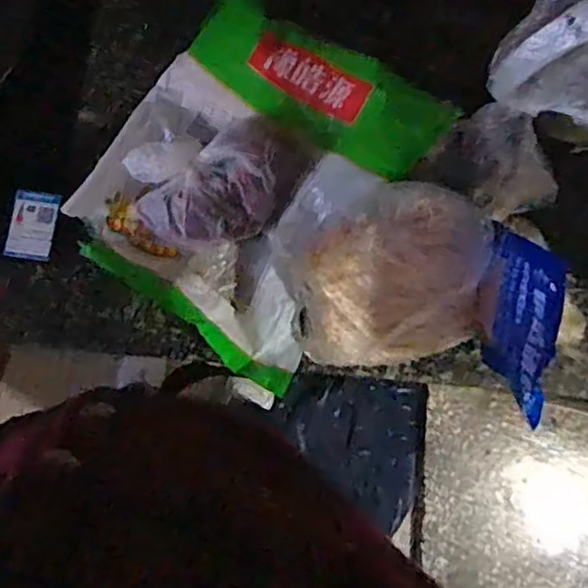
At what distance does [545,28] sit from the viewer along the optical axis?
0.444m

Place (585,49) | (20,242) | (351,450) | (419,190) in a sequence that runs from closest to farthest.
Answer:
(585,49)
(419,190)
(20,242)
(351,450)

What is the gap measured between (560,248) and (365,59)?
0.274m

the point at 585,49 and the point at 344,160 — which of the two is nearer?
the point at 585,49

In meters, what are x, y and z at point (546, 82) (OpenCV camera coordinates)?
(0.203, -0.172, 0.495)

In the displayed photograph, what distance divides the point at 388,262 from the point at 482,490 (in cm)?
103.3

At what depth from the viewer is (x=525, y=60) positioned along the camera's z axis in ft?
1.551

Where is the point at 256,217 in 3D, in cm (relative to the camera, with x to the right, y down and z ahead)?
(-3.5, -7.3, 57.5)

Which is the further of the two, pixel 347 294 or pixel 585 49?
pixel 347 294

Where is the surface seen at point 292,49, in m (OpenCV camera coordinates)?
(-0.001, -0.233, 0.565)

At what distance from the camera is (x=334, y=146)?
582 mm

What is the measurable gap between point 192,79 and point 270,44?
0.280ft

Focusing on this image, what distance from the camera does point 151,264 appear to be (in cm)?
59.9

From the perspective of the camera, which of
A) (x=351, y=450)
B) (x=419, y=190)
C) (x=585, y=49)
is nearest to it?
(x=585, y=49)

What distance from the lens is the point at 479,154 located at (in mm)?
571

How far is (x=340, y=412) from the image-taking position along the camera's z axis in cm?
140.6

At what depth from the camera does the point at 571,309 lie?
63.2 centimetres

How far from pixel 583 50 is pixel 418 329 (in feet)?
0.857

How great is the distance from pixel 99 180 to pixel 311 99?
218 millimetres

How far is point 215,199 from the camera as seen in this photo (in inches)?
21.93

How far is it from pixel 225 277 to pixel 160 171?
0.122 m

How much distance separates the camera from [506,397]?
1.420 m

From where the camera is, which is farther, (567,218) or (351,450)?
(351,450)
